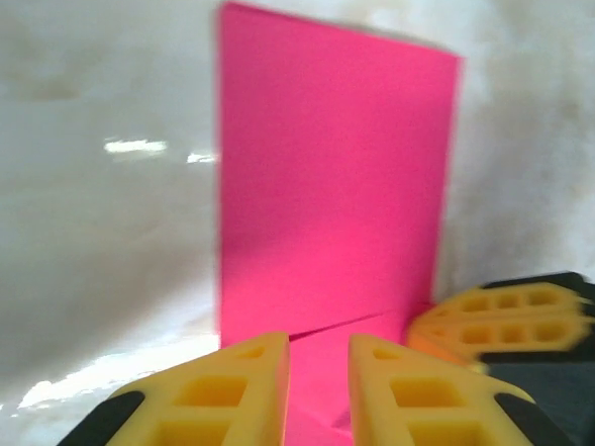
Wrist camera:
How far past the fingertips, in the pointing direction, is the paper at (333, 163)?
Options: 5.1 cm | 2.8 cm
5.1 cm
